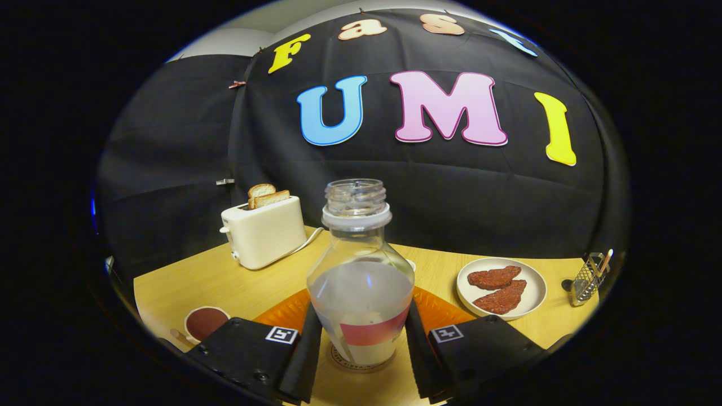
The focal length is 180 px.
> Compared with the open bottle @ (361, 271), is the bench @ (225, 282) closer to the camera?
no
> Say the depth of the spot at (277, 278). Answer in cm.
around 35.3 centimetres
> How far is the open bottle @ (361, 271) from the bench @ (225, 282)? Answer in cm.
around 44.1 centimetres
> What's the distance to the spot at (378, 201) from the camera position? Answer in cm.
around 8.8 centimetres
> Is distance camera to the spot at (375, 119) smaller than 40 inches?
yes
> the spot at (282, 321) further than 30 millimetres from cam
yes
